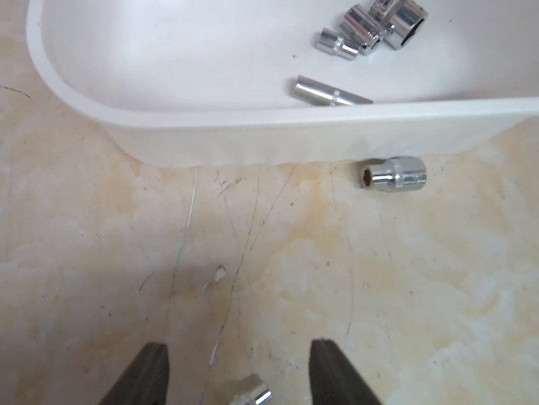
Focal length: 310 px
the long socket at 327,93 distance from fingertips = 14.7 centimetres
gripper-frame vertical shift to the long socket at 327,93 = 4.6 centimetres up
